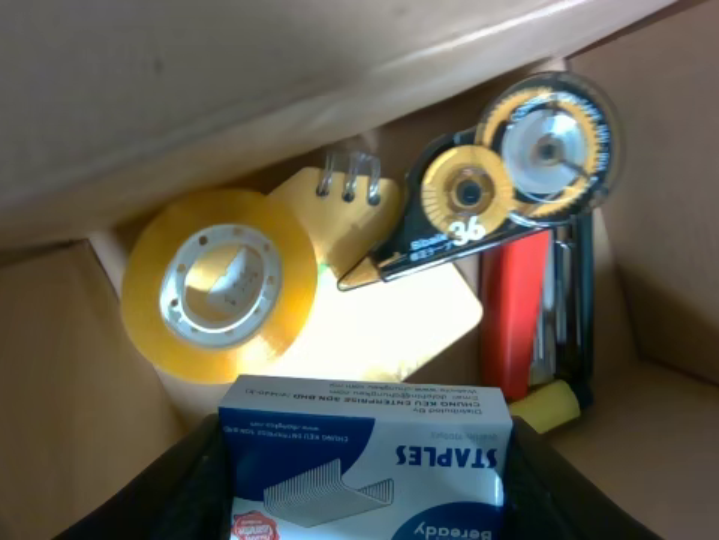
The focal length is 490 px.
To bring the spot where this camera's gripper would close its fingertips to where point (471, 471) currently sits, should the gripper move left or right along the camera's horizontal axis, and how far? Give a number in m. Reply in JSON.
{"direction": "right", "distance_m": 0.020}

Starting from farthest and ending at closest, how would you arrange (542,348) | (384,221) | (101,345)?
(542,348)
(384,221)
(101,345)

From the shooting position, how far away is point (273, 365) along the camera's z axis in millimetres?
157

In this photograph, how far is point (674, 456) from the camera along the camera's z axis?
0.524ft

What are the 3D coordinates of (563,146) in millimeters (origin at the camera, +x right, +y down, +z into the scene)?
(62, -38, 148)

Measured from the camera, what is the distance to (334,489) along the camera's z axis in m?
0.084

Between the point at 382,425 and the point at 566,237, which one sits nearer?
the point at 382,425

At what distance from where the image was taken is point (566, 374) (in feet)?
0.601

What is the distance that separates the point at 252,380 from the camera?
91mm

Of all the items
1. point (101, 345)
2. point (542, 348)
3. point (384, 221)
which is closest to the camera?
point (101, 345)

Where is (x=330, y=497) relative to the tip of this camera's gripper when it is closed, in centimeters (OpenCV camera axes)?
(-0.4, 0.6, -1.1)

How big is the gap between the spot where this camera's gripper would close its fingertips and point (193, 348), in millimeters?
64

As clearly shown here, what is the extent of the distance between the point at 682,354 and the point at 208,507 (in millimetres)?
191

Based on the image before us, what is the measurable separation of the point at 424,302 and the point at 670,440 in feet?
0.322

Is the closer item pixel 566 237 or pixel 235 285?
pixel 235 285

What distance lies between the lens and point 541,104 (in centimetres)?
14.4

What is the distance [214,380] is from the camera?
0.139m

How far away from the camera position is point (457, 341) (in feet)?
0.595

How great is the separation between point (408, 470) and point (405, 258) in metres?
0.079

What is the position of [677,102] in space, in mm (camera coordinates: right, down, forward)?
(96, -50, 145)

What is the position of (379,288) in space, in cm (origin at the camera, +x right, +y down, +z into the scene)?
(0.7, 0.6, 16.2)

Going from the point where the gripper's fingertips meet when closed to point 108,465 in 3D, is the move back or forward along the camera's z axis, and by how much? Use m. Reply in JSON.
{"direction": "forward", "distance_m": 0.022}

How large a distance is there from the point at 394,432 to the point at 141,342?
3.45 inches

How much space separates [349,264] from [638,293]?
12.6cm

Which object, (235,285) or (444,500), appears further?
(235,285)

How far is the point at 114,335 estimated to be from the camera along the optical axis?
144mm
